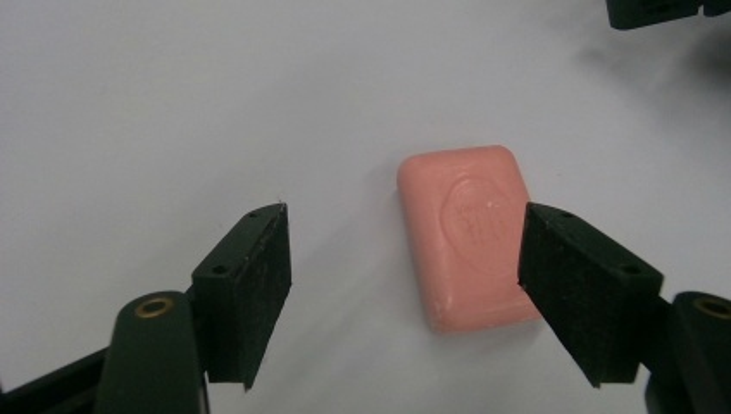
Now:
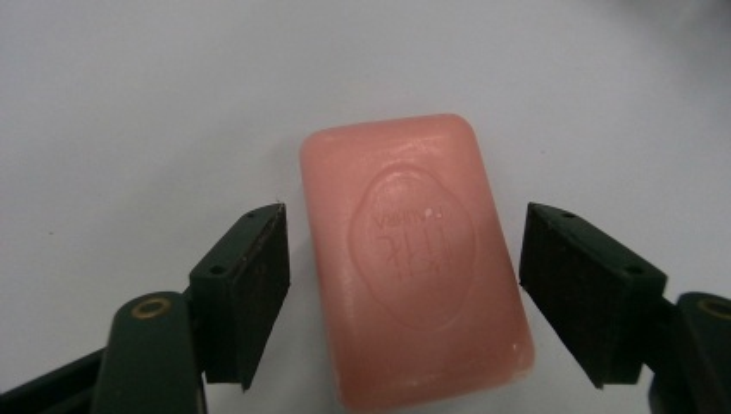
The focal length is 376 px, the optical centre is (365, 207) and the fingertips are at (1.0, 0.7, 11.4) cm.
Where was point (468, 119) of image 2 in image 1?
[509, 149]
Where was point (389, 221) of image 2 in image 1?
[465, 209]
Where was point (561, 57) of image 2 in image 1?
[570, 109]
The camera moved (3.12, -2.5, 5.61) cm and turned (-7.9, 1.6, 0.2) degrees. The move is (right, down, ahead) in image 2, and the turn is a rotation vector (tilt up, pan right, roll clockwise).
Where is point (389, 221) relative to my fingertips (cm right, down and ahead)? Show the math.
Same point in image 1: (465, 209)
Lens distortion: small
Corrected for the turn = (465, 209) rotated by (7.9, -1.6, -0.2) degrees = (455, 157)
Shift in x = 455 − 389 = 66 px
Pixels from centre = 455 − 365 = 90 px
Depth = (focal length × move right − pixels from centre × move ahead) / shift = (376 × 3.12 − 90 × 5.61) / 66 = (1173.12 − 504.9) / 66 = 668.22 / 66 = 10.1 cm
Right of the camera = (x − centre x) × depth / focal length = (389 − 365) × 10.1 / 376 = 0.6 cm
Down from the camera = (y − centre y) × depth / focal length = (221 − 207) × 10.1 / 376 = 0.4 cm
Offset = (right, down, depth) − fingertips = (0.6, 0.4, 10.1) − (1.0, 0.7, 11.4) = (-0.4, -0.3, -1.3) cm
Between the fingers? yes
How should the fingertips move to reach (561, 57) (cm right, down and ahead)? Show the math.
Same point in image 1: (570, 109)
Lens distortion: small
Corrected for the turn = (570, 109) rotated by (7.9, -1.6, -0.2) degrees = (565, 52)
Shift in y = 52 − 57 = -5 px, too small to triangulate
Depth ≈ 15.1 cm
Right of the camera = (x − centre x) × depth / focal length = (561 − 365) × 15.1 / 376 = 7.9 cm
Down from the camera = (y − centre y) × depth / focal length = (57 − 207) × 15.1 / 376 = -6.0 cm
Offset = (right, down, depth) − fingertips = (7.9, -6.0, 15.1) − (1.0, 0.7, 11.4) = (6.9, -6.7, 3.7) cm
Between the fingers? no
